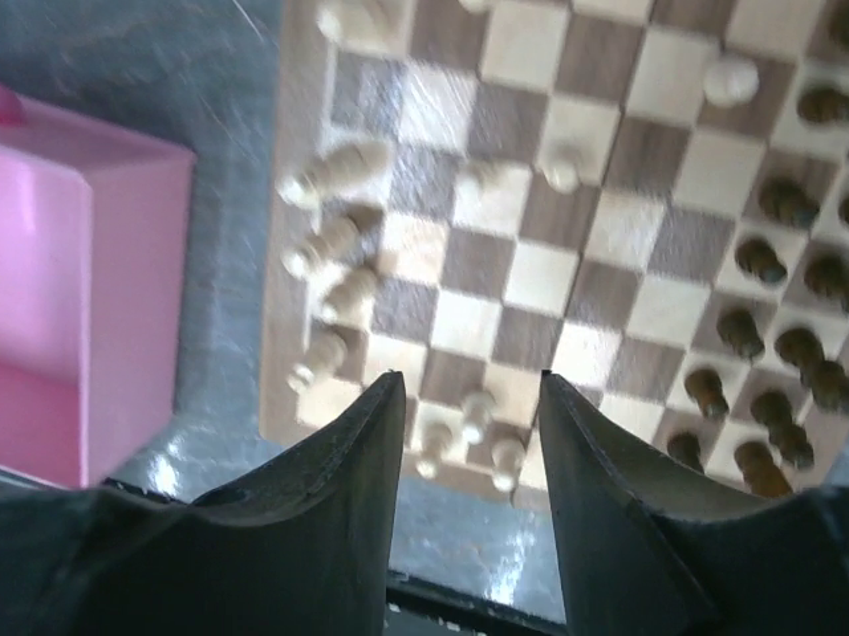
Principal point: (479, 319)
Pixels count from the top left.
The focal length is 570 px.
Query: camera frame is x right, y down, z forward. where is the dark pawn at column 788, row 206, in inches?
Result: (4.5, -1.7, 8.3)
